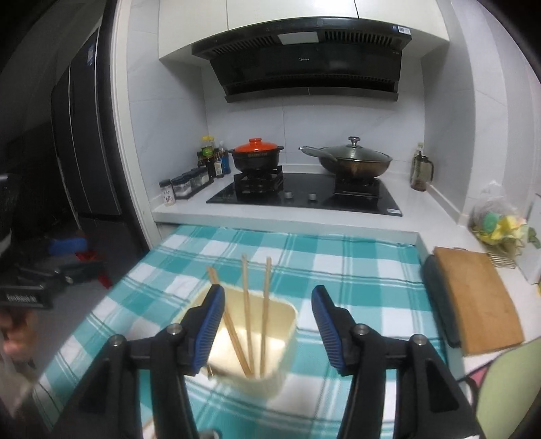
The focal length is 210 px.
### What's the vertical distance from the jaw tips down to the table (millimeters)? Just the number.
255

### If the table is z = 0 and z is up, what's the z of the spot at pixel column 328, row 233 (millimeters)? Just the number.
18

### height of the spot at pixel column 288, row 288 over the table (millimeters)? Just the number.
0

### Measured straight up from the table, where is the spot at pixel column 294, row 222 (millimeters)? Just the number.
44

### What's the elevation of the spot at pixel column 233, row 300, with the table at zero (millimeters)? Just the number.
97

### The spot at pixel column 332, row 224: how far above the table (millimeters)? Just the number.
47

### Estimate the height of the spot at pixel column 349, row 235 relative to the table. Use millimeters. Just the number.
18

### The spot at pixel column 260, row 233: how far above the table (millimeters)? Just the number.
0

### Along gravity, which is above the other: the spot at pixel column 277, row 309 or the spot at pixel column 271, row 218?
spot at pixel column 277, row 309

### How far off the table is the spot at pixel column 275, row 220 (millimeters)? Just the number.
45

